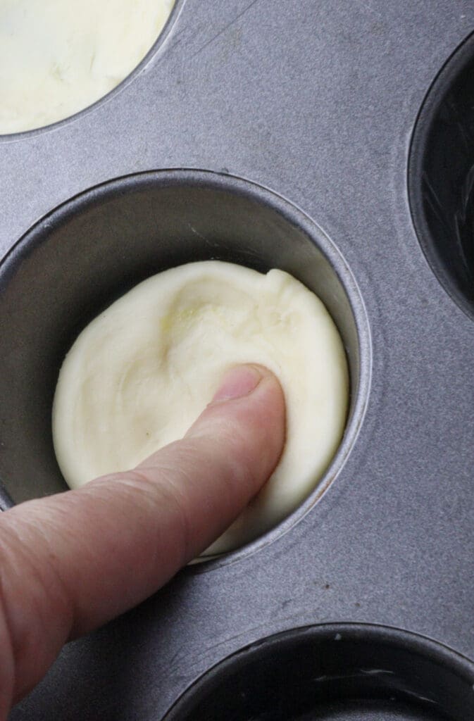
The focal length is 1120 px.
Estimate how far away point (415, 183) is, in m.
0.197
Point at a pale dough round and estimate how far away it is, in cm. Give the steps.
Pixel: (186, 369)
Edges: (57, 389), (345, 367)
Size in pixels = √((345 - 57)² + (389 - 367)²) = 289 px
Actual size ≈ 5.6 cm
Depth = focal length × actual size / size in pixels = 1120 × 5.6 / 289 = 21.7 cm
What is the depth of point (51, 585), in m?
0.163
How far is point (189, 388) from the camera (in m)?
0.218
